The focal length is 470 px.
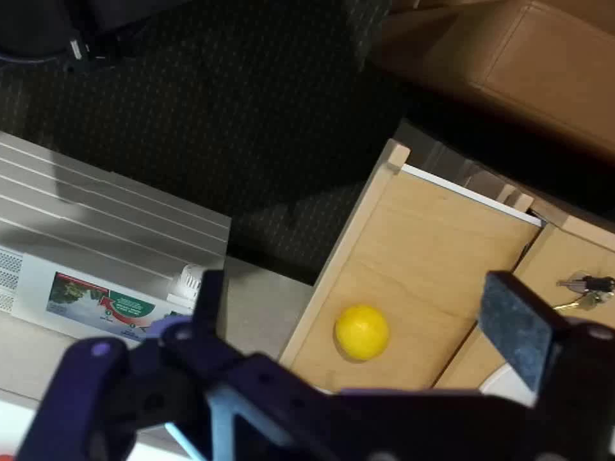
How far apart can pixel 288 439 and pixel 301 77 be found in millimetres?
1201

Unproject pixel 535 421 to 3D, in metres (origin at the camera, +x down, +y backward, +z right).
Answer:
(0.032, -0.081, 0.038)

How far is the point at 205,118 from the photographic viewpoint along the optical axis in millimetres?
1219

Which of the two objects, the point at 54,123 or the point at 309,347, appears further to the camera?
the point at 54,123

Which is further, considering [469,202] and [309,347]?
[309,347]

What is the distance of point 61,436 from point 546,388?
0.293ft

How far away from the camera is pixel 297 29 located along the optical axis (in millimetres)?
1159

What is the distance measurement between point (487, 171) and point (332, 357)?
1.160ft

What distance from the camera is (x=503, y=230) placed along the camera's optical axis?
0.605m

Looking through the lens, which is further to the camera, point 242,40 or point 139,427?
point 242,40

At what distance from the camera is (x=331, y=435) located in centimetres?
7.5

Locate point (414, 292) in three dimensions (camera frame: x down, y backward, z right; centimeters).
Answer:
(8.2, -63.1, 13.9)

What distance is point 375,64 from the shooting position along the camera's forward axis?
1.192 m

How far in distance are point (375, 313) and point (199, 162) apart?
0.808m

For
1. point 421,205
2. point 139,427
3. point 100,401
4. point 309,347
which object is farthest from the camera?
point 309,347

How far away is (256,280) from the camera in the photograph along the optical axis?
1.216 m

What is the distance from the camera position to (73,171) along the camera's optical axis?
3.257 ft

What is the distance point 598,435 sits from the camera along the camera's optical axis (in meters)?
0.080

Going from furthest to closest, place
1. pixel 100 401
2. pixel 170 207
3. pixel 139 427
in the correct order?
1. pixel 170 207
2. pixel 139 427
3. pixel 100 401

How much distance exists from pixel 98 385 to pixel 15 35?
488 millimetres

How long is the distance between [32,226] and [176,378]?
0.767m

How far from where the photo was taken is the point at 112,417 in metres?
0.096

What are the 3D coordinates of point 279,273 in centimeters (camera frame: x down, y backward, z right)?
(12.8, -137.9, -8.3)
